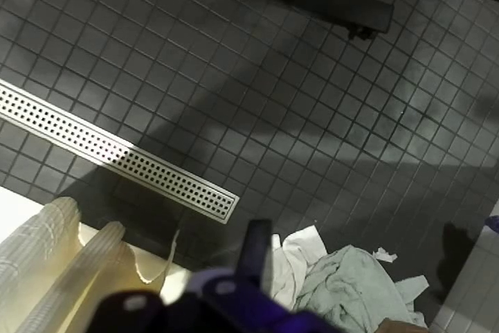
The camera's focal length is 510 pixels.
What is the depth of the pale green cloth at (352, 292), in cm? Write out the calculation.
Real size ~ 34.5 cm
Edges: (307, 273), (424, 323)
Size in pixels = sqrt((424 - 307)**2 + (323 - 273)**2) = 127 px
Depth = focal length * real size / size in pixels = 510 * 34.5 / 127 = 138.5 cm
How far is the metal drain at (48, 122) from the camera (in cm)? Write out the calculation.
Real size ~ 7.7 cm
Edges: (42, 137), (56, 107)
Size in pixels = sqrt((56 - 42)**2 + (137 - 107)**2) = 33 px
Depth = focal length * real size / size in pixels = 510 * 7.7 / 33 = 119.0 cm
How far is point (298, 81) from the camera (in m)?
1.26
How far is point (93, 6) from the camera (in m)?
1.15
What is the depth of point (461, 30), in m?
1.32
